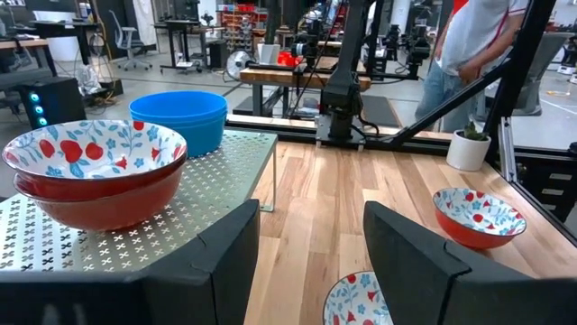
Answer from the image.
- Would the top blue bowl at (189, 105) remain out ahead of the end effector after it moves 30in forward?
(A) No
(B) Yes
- (A)
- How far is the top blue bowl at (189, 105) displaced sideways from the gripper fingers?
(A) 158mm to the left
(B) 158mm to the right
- (A)
